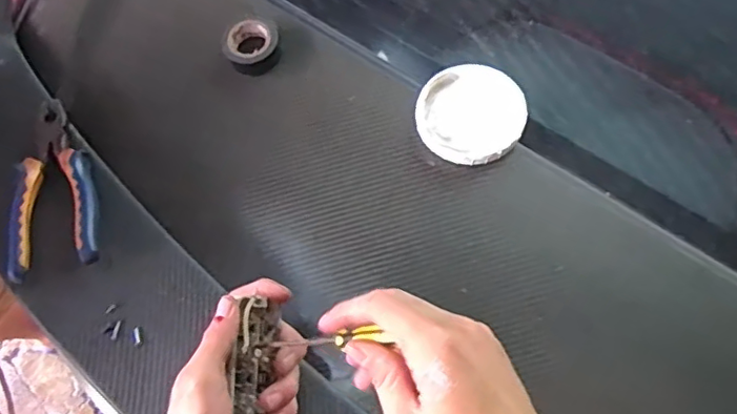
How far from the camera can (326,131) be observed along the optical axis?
1.906ft

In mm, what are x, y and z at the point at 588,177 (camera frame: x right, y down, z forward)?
(195, -26, 560)

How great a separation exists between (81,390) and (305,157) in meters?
1.072

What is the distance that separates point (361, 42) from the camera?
62.6 cm

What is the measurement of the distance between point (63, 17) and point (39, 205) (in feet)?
0.752

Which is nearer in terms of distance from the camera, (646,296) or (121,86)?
(646,296)

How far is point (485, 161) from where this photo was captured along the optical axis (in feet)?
1.807

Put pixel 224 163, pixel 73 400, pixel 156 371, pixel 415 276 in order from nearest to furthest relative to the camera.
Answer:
1. pixel 156 371
2. pixel 415 276
3. pixel 224 163
4. pixel 73 400

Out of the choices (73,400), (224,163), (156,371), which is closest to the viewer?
(156,371)

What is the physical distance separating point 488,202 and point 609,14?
0.223 metres

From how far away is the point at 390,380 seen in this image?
342mm

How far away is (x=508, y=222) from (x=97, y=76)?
419mm

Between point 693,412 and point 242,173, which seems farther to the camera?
point 242,173

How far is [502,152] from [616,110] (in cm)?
11.9

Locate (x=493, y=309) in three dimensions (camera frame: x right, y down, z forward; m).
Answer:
(0.102, 0.085, 0.509)

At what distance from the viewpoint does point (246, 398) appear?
0.407 metres

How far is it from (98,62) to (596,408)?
21.89 inches

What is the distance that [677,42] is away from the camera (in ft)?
1.897

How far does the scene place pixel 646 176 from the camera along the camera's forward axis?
1.816 feet

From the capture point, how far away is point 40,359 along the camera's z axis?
137.0cm

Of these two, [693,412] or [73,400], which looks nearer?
[693,412]

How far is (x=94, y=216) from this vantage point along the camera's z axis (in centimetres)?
49.1

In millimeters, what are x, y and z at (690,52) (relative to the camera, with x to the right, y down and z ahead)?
(289, -140, 574)
